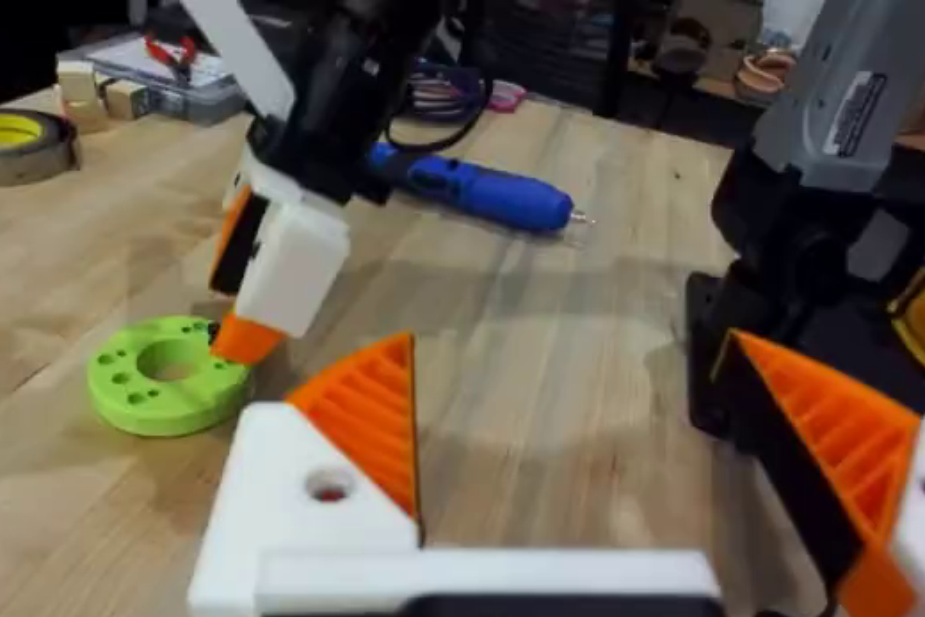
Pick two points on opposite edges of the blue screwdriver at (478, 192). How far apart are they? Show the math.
Physical size ≈ 4.3 cm
Edge pixels: (473, 214), (484, 168)
Size in pixels = √((484 − 473)² + (214 − 168)²) = 47 px
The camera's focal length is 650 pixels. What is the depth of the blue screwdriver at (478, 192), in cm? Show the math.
Depth = focal length × physical size / size in pixels = 650 × 4.3 / 47 = 59.5 cm
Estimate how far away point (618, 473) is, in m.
0.380
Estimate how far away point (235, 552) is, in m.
0.111
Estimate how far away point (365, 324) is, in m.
0.457
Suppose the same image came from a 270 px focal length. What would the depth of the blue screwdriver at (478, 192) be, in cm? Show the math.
Depth = focal length × physical size / size in pixels = 270 × 4.3 / 47 = 24.7 cm
